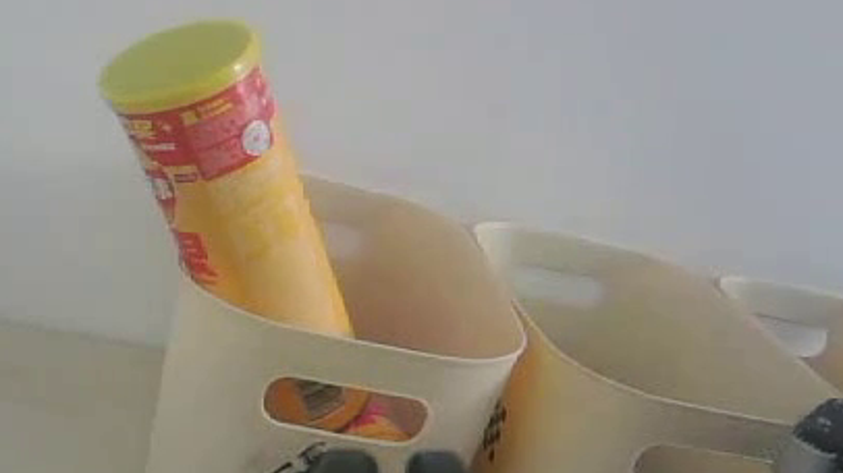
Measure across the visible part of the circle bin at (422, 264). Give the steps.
Real span ~ 15.1 cm
Opposite edges: (168, 346), (480, 427)
Span in the image = sqrt((480 - 168)**2 + (427 - 346)**2) = 322 px
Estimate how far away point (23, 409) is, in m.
0.598
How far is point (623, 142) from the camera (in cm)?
67.2
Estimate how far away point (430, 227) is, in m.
0.647
